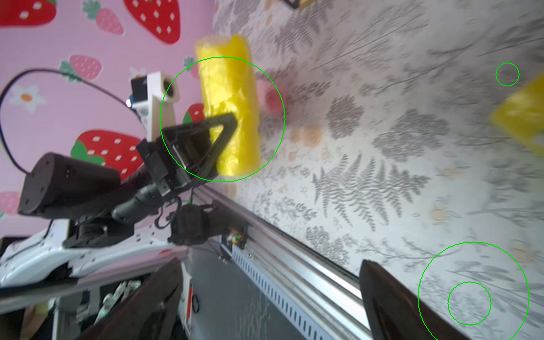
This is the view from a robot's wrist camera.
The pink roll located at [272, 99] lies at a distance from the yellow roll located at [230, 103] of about 7.3 in.
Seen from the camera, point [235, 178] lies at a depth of 20.9 in.
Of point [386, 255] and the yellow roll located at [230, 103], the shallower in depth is the yellow roll located at [230, 103].
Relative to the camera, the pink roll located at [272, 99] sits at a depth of 14.4 in.
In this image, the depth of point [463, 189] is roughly 7.6 in.
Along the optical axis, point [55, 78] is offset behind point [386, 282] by 17.0 in.
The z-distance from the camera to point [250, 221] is 18.4 in.
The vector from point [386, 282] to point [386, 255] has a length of 8.1 in.
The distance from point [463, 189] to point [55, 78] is 34.1 in.
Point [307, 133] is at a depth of 13.6 in.
